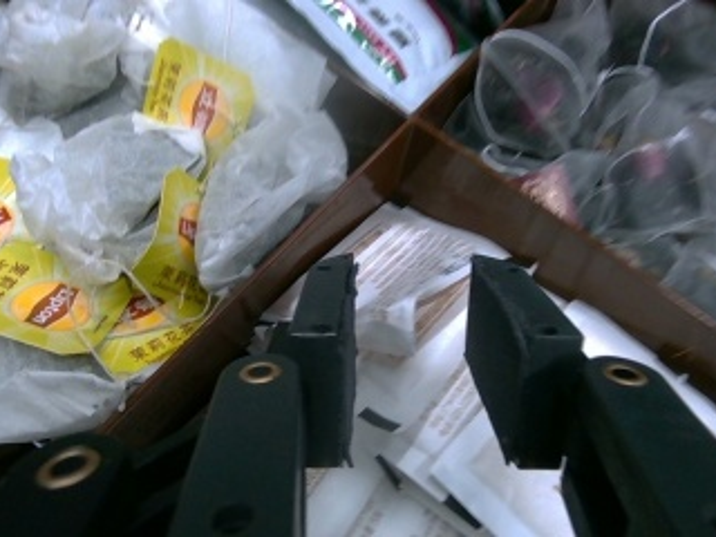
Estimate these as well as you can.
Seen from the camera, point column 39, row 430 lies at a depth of 9.1 centimeters.
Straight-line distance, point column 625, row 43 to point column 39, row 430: 20.6 centimeters.
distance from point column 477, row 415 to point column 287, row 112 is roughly 8.7 centimeters
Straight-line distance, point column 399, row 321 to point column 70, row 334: 7.3 centimeters.
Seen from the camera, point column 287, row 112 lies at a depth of 12.0 centimeters.
